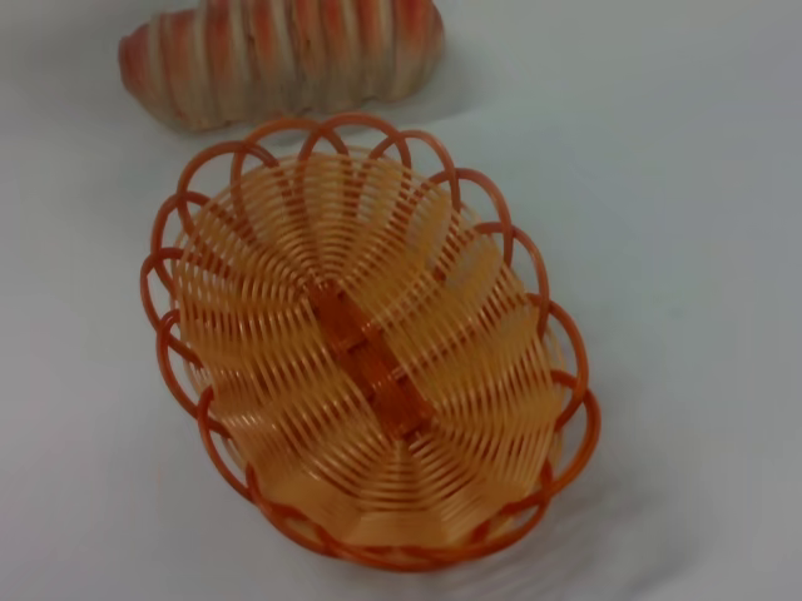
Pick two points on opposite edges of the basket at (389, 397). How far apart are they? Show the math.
True size ~ 12.1 cm
Opposite edges: (198, 427), (541, 256)
Size in the image = sqrt((541 - 198)**2 + (427 - 256)**2) = 383 px
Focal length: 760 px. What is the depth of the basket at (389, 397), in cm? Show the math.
Depth = focal length * true size / size in the image = 760 * 12.1 / 383 = 24.0 cm
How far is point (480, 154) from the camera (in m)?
0.334
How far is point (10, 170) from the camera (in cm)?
34.4
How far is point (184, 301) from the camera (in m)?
0.260
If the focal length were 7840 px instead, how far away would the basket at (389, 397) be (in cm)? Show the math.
Depth = focal length * true size / size in the image = 7840 * 12.1 / 383 = 247.7 cm
